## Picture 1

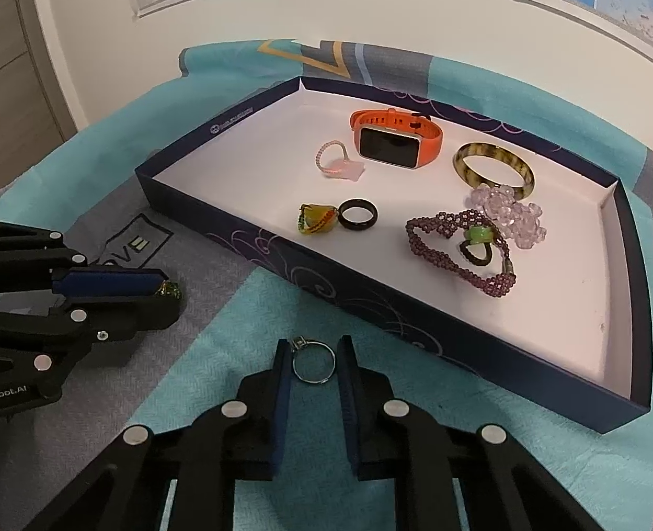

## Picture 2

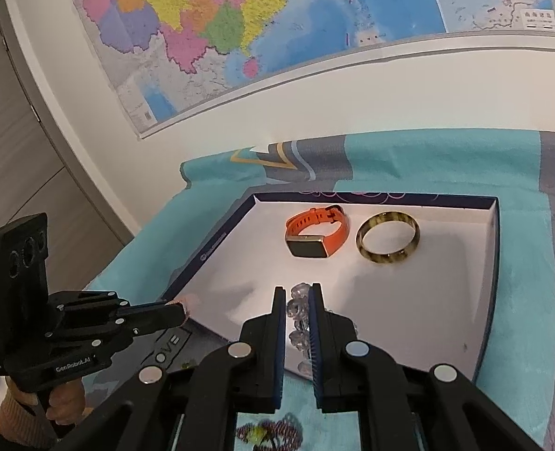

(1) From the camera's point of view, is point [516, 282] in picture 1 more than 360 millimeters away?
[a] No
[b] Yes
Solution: a
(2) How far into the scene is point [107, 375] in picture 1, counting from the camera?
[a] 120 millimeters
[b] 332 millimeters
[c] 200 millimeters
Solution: a
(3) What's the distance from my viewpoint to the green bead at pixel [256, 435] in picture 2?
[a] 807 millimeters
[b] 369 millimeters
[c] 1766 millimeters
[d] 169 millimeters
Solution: d
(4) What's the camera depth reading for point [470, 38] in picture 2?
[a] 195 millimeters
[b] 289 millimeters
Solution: a
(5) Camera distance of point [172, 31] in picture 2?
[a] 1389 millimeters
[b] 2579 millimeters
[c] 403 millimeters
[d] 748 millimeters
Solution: c
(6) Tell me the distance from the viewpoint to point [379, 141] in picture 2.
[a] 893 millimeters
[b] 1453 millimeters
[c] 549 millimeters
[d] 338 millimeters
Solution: d
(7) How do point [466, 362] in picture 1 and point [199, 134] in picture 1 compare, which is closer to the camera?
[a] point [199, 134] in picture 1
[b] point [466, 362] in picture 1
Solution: b
